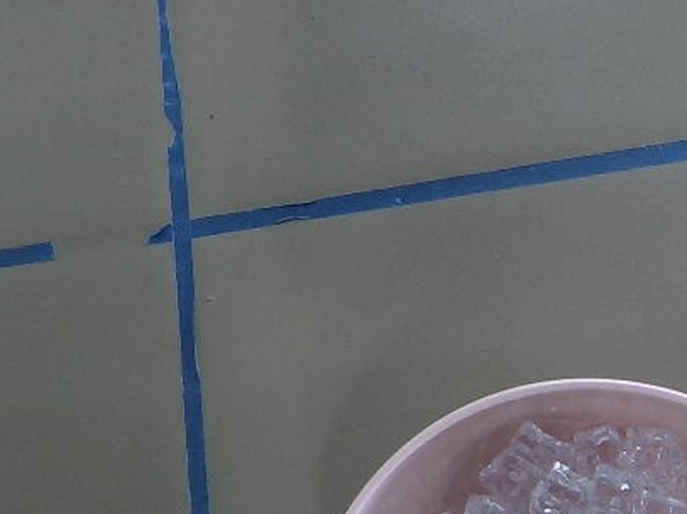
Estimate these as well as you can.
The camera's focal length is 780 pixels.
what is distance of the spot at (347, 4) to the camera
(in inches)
16.0 inches

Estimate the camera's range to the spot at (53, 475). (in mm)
415 millimetres

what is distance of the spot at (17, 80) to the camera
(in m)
0.446 metres

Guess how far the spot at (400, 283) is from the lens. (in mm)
385 millimetres

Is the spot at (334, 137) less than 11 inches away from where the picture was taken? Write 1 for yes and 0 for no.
0

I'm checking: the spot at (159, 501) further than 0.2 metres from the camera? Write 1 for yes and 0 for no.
1

